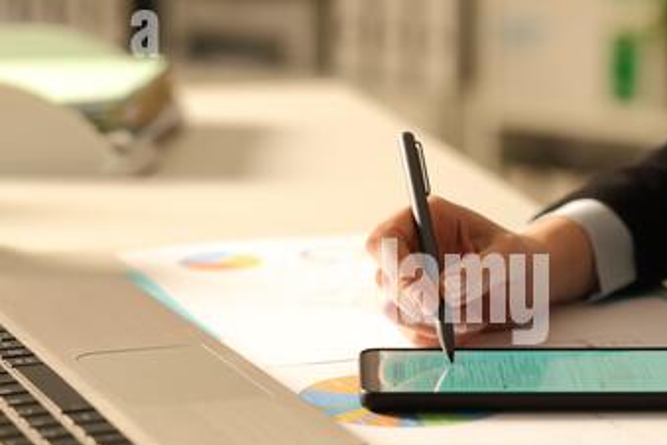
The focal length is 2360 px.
camera proximity the paper with chart seen at (274, 296) vs the smartphone seen at (545, 381): the smartphone
